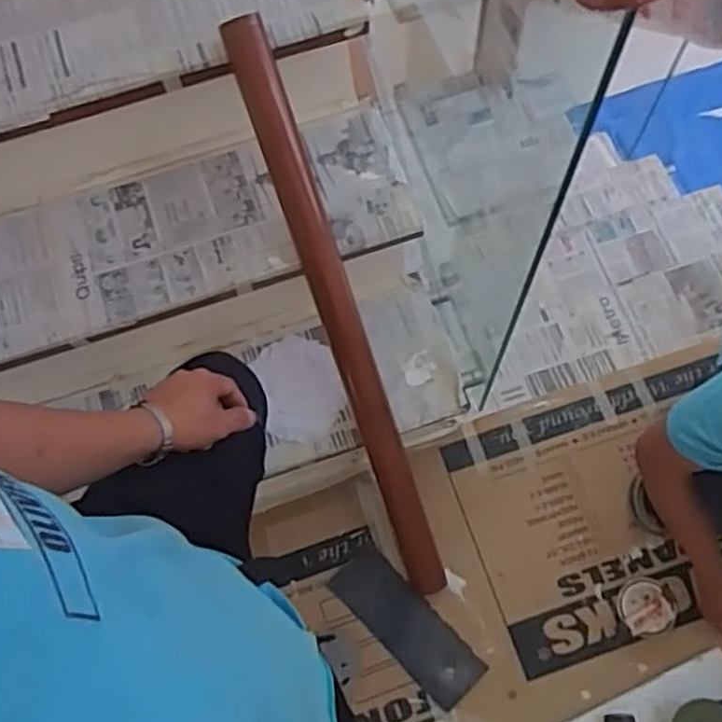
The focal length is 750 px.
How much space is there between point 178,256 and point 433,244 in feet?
4.47

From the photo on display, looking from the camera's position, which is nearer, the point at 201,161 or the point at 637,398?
the point at 201,161

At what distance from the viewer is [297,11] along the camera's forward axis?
113.8cm

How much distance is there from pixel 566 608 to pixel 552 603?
0.03 meters

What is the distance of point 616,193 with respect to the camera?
239.2 cm

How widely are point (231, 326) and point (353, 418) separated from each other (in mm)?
284

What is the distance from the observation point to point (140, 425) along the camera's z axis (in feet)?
2.10

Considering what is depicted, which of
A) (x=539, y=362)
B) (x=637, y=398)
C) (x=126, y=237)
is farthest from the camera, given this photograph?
(x=539, y=362)

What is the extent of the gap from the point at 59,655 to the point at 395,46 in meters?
1.51

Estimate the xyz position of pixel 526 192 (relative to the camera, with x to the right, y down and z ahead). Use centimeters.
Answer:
(54.9, -55.8, 247.3)

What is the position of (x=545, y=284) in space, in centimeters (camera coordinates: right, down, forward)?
(51.7, -21.3, 209.2)

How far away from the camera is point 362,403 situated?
4.101 ft

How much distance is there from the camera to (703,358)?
1.49m

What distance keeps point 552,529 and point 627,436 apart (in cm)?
23.7

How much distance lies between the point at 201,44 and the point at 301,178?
0.24 metres

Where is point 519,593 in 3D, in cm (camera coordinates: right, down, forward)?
(29.4, 43.2, 138.4)

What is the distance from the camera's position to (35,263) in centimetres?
122.6

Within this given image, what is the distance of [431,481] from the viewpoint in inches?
58.21

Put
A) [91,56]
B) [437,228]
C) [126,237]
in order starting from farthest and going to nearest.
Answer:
[437,228] > [126,237] > [91,56]

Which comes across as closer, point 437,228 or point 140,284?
point 140,284

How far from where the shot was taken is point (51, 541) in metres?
0.33

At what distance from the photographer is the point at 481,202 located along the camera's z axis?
249.6 cm

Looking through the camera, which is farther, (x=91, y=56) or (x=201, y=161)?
(x=201, y=161)
